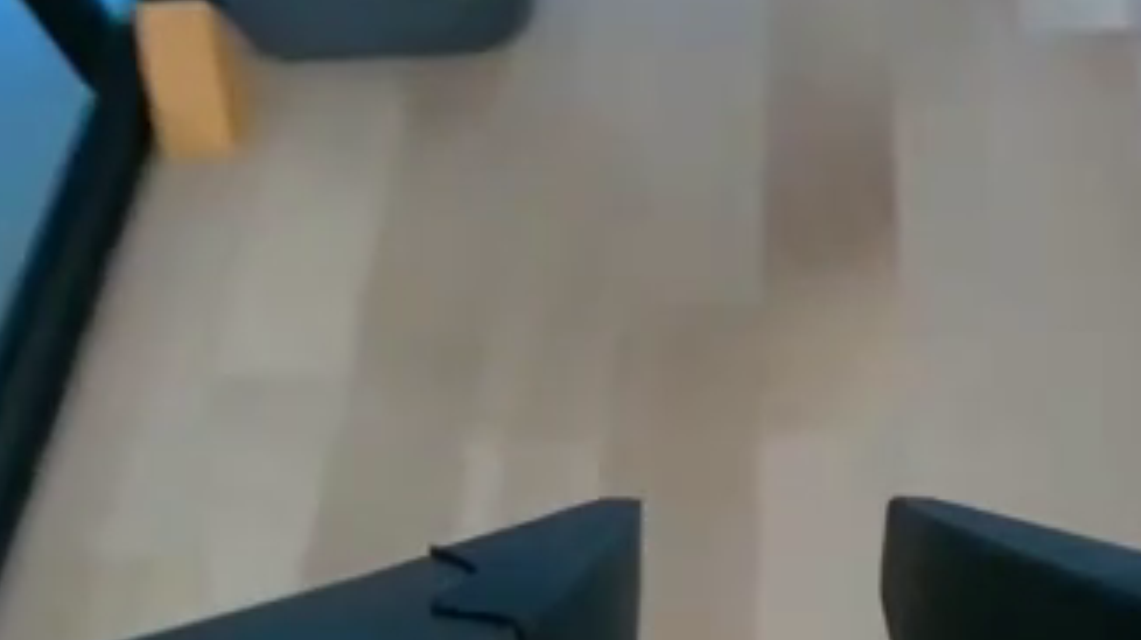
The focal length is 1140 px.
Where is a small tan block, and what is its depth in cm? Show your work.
Position in the image: (190, 43)
Endpoints: (194, 1), (194, 155)
Span in pixels = 155 - 1 = 154 px
Real span ≈ 5.9 cm
Distance from the camera = focal length * real span / span in pixels = 1140 * 5.9 / 154 = 43.7 cm
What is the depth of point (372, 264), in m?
0.415
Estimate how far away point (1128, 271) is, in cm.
38.1
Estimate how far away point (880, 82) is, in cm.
43.6
